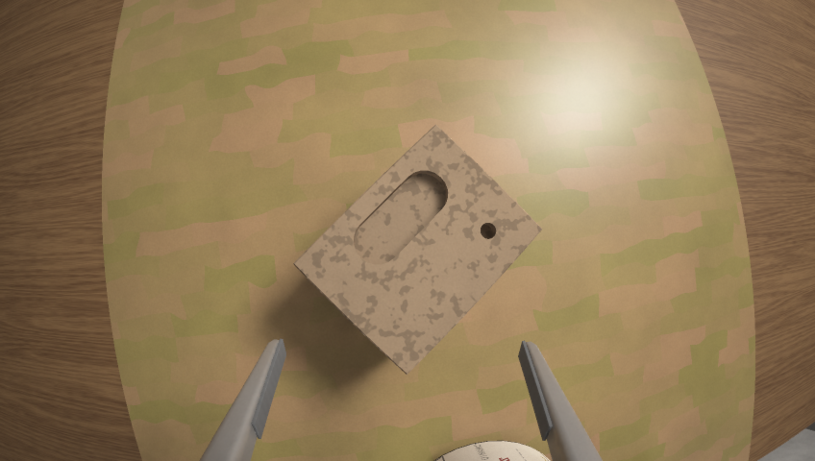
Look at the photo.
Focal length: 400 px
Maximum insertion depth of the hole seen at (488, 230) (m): 0.005
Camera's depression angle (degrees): 83
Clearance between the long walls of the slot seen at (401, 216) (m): 0.016
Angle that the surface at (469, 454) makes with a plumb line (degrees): 0
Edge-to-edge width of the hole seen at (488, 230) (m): 0.006
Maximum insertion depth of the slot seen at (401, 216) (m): 0.005
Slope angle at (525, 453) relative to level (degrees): 90
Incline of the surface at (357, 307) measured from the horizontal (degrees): 0
